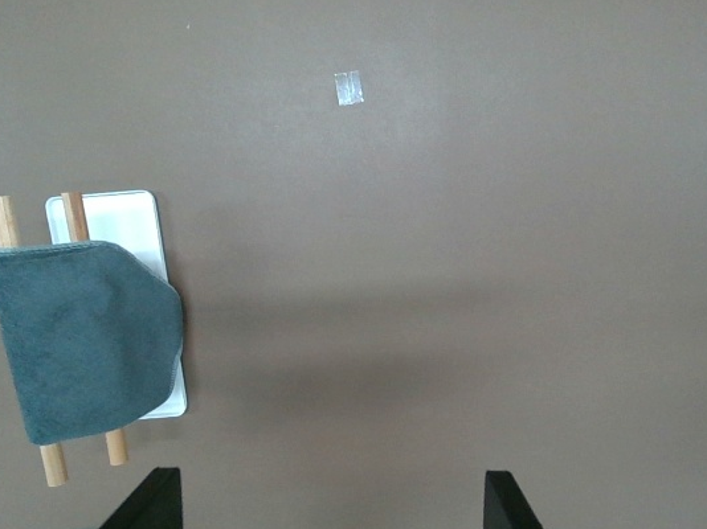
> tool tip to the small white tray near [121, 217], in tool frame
9.4 inches left, 3.9 inches up, 14.2 inches forward.
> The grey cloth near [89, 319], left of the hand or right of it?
Left.
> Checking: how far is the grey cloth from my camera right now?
16.5 inches.
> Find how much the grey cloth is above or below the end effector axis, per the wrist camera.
0.5 inches up.
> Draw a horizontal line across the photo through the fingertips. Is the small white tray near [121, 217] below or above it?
Above.
